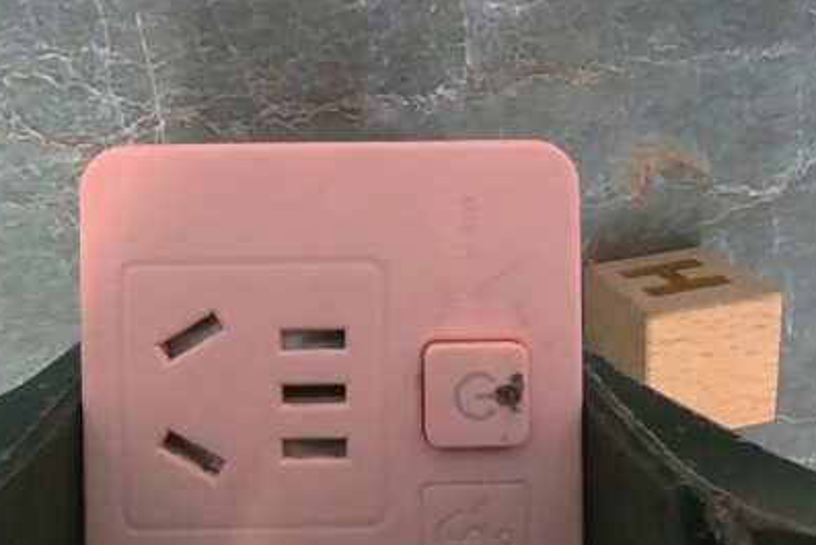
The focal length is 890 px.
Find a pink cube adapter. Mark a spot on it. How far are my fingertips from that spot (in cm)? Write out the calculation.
Where the fingertips would meet: at (337, 329), depth ≈ 15.0 cm
Pink cube adapter: at (329, 286), depth ≈ 10.0 cm
Forward = object depth - fingertip depth = 10.0 - 15.0 = -5.0 cm
Right of the fingertips ≈ 0.0 cm
Down from the fingertips ≈ -1.0 cm
Straight-line distance = sqrt(forward^2 + right^2 + down^2) = sqrt((-5.0)^2 + 0.0^2 + (-1.0)^2) = 5.1 cm
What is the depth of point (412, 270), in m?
0.101
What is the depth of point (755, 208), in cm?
20.4
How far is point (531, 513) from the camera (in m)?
0.102
